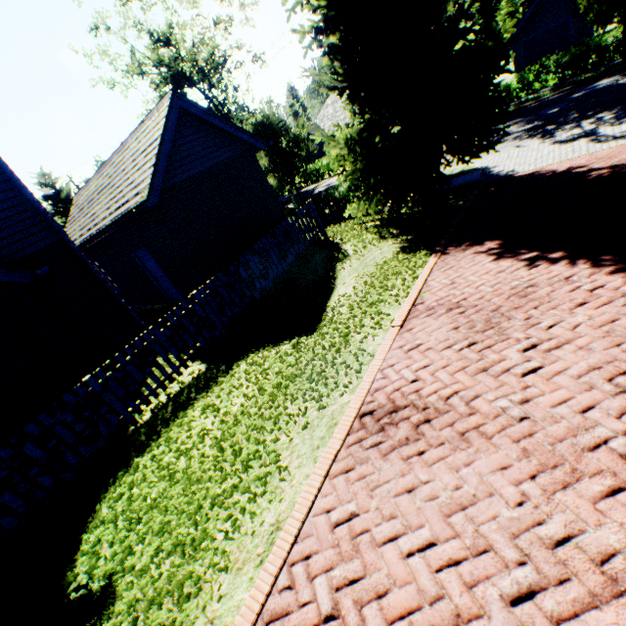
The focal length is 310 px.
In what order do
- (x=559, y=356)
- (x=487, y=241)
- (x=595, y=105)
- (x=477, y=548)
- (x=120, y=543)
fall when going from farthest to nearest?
(x=595, y=105)
(x=487, y=241)
(x=120, y=543)
(x=559, y=356)
(x=477, y=548)

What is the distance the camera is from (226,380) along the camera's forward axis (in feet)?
20.3

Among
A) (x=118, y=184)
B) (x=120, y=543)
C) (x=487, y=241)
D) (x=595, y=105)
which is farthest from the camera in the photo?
(x=595, y=105)

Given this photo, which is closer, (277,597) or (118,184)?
(277,597)

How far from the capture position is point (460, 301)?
17.9 feet

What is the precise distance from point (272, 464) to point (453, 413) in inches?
92.5

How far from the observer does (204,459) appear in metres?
4.47

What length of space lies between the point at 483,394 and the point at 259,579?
119 inches

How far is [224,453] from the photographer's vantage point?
4.49 m

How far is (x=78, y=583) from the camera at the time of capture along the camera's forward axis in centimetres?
364

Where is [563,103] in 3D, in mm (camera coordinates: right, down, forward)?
(13113, -10966, 16359)

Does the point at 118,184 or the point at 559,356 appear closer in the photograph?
the point at 559,356

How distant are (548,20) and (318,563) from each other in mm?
39524

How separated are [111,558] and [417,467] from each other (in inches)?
149

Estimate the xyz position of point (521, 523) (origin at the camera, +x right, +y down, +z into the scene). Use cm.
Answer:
(168, 169, 251)

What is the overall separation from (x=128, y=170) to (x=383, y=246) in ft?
29.8

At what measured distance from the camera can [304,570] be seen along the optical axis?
289 centimetres

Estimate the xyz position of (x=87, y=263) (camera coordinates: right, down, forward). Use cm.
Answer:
(-583, -128, 809)

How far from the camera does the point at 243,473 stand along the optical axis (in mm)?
4133

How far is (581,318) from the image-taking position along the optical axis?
402 cm

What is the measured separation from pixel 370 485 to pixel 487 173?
1377cm

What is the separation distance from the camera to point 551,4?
2492 centimetres

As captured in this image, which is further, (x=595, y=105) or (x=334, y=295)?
(x=595, y=105)
